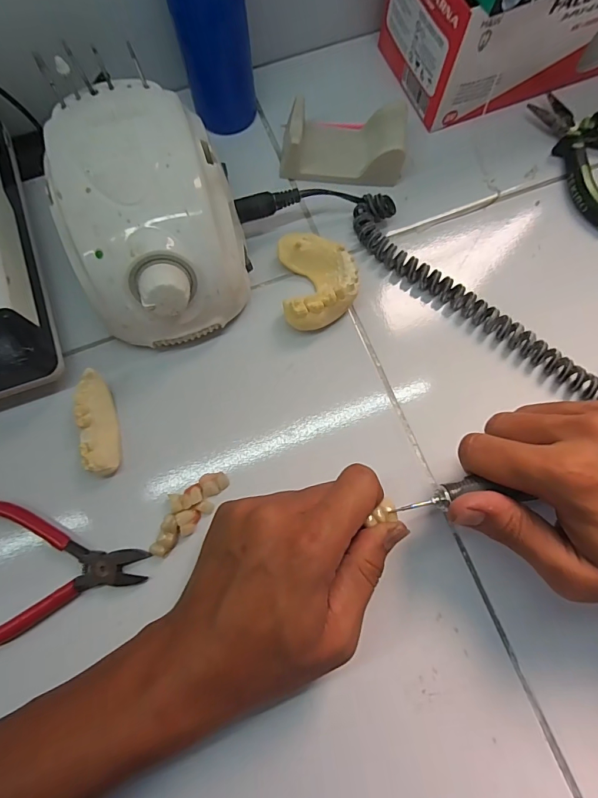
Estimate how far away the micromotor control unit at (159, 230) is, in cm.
26.8
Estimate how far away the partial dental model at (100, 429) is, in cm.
27.0
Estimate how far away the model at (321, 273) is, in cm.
29.2
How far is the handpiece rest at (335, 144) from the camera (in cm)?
31.7
